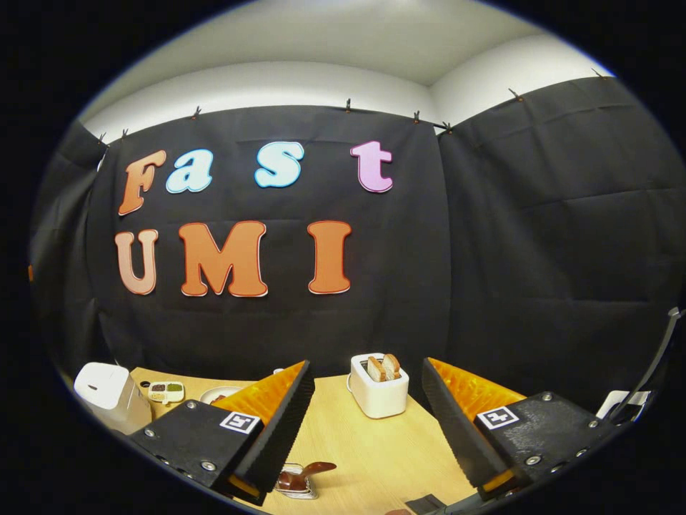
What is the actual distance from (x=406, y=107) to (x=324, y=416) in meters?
1.728

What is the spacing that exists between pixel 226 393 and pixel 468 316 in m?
0.964

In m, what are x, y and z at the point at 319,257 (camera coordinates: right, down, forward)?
(-0.084, 0.001, 0.825)

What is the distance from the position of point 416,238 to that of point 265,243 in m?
0.583

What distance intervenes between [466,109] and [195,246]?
1.575 metres

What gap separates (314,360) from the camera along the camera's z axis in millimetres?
823

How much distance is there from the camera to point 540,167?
1.644 feet

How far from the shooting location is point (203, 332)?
2.509 feet

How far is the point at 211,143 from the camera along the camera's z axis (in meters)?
0.770

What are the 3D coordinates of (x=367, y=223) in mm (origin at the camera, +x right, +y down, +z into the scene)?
(93, -148, 868)

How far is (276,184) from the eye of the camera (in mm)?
818

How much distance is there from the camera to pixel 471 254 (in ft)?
2.592

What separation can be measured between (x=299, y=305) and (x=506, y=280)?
749mm

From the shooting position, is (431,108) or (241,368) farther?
(431,108)

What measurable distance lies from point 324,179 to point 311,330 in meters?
0.657

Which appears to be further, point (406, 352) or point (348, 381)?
point (406, 352)

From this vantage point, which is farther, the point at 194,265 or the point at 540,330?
the point at 194,265

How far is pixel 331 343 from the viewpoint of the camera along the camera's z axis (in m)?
0.836

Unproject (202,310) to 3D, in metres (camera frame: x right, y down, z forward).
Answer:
(-0.567, 0.231, 0.769)

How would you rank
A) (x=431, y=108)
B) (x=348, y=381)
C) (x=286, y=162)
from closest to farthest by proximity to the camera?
(x=348, y=381), (x=286, y=162), (x=431, y=108)

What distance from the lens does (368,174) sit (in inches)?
34.70

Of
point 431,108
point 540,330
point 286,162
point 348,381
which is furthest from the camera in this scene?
point 431,108

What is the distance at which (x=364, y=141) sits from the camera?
89.2 cm
